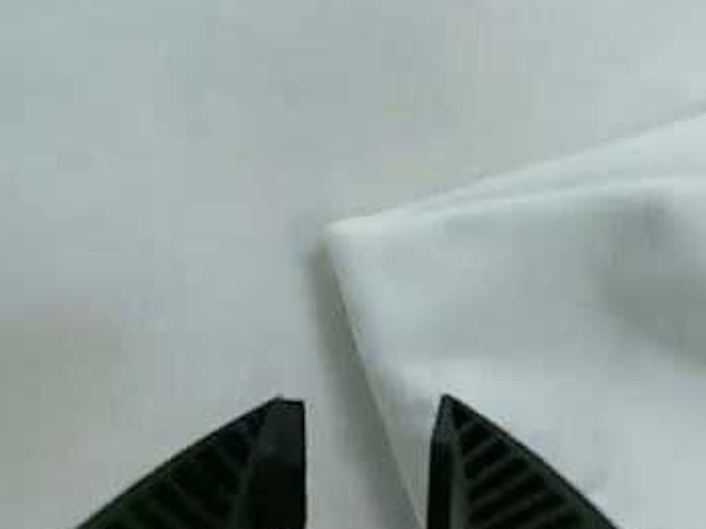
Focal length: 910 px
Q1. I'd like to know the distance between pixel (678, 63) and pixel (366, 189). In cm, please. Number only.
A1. 7.4

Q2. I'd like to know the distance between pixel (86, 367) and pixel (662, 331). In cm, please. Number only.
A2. 12.7

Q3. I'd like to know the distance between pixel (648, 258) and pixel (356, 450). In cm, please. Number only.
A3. 7.7

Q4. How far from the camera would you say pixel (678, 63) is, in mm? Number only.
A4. 204

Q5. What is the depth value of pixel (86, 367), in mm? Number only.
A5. 201

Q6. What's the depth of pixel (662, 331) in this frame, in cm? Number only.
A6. 20.2

